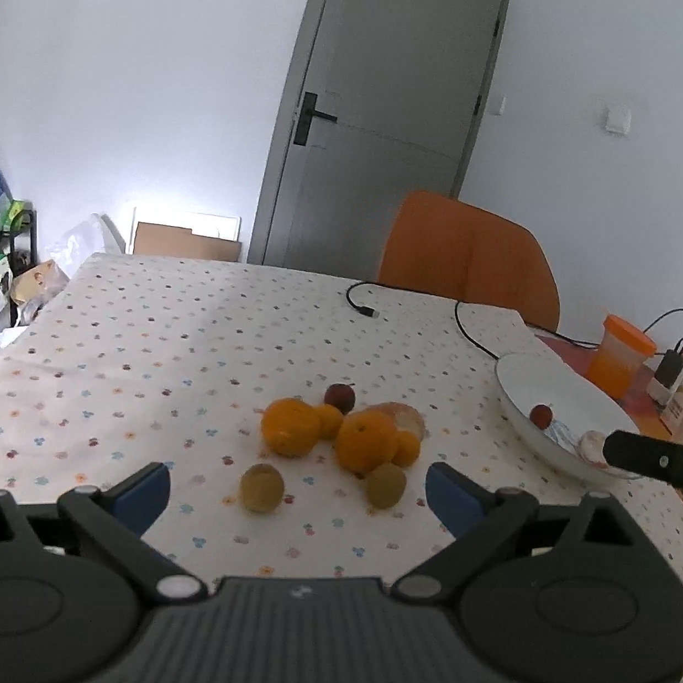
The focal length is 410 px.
- the small brownish-green fruit at (263, 489), width
[A] 1.0 inches [B] 0.5 inches [C] 2.1 inches
- A
- Planning a pinch grasp on the round yellow-brown fruit at (290, 423): how wide is it?
[A] 0.6 inches [B] 0.9 inches [C] 0.3 inches [D] 1.5 inches
- D
- how far is it the dark round fruit at (339, 395) to the round yellow-brown fruit at (290, 423)
[A] 1.9 inches [B] 2.9 inches [C] 4.3 inches [D] 1.3 inches
- B
